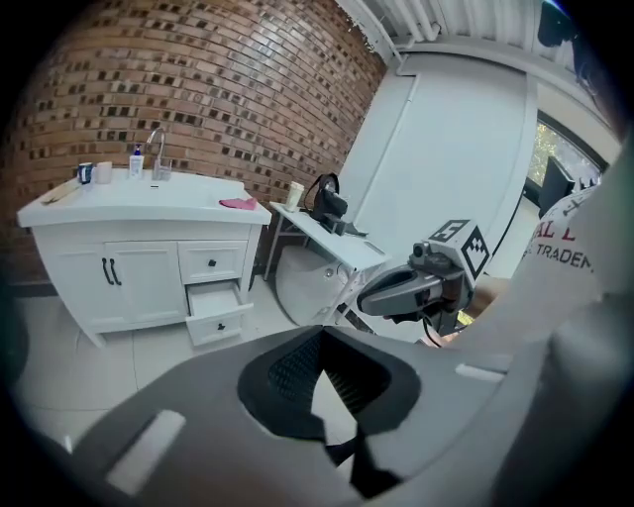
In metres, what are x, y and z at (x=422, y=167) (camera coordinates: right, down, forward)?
(0.836, -0.669, 0.983)

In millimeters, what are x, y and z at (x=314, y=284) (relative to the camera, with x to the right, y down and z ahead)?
(-31, 218, 923)

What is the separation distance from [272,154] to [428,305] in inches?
53.47

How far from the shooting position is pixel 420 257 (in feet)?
0.659

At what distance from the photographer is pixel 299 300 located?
3.235ft

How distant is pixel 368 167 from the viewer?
131.5 centimetres

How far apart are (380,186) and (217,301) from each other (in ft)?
4.901

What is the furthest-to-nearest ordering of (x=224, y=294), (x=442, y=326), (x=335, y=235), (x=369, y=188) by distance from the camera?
(x=369, y=188), (x=335, y=235), (x=224, y=294), (x=442, y=326)

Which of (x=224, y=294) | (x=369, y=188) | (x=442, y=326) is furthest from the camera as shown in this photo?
(x=369, y=188)

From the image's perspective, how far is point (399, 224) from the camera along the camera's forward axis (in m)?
1.120

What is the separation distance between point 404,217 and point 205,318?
4.700 feet

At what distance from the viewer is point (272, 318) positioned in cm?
104.3

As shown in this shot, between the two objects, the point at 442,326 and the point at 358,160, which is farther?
the point at 358,160

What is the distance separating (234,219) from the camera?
1.879 feet

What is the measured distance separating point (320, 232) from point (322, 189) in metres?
0.394

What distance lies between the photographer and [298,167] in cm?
128.9

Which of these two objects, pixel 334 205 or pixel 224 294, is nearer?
pixel 224 294

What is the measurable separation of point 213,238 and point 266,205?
0.783 m

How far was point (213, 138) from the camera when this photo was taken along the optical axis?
754 millimetres

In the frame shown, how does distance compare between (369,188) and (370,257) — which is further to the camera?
(369,188)

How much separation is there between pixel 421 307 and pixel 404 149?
4.816 feet

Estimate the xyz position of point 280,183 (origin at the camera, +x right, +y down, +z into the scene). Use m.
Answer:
(-0.348, -0.600, 1.261)

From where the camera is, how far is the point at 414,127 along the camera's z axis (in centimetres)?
98.2
